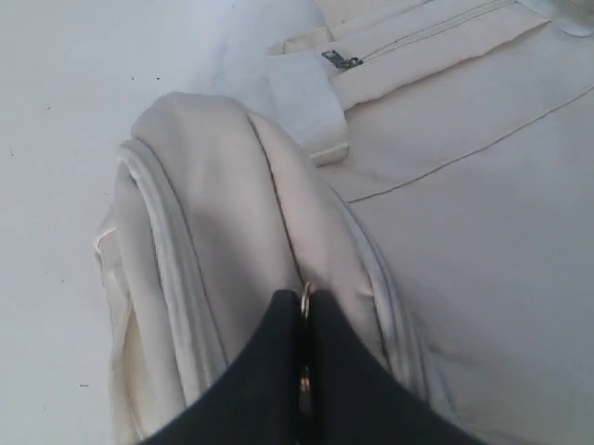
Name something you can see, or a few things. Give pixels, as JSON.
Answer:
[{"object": "cream cloth duffel bag", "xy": [483, 185]}]

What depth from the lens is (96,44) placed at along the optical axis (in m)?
0.422

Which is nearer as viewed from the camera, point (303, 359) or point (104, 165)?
point (303, 359)

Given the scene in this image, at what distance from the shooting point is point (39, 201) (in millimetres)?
367

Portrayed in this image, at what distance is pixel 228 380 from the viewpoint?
76 millimetres

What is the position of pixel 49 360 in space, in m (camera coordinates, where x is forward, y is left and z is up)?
(0.327, 0.174, -0.112)

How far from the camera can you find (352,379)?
76 millimetres

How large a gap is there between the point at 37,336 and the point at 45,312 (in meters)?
0.017

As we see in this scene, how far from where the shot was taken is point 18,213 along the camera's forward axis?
0.369m

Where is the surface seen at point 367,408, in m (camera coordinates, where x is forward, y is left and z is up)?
(0.067, -0.011, -0.030)

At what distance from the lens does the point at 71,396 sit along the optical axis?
1.032 feet

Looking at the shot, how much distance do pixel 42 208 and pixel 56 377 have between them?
5.14 inches

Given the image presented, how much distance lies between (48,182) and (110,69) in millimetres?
114

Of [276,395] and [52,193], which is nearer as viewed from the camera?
[276,395]

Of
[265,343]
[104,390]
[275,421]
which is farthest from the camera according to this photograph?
[104,390]

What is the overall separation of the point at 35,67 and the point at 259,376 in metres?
0.436

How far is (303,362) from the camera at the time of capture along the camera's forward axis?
98 mm

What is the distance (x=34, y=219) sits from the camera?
365mm
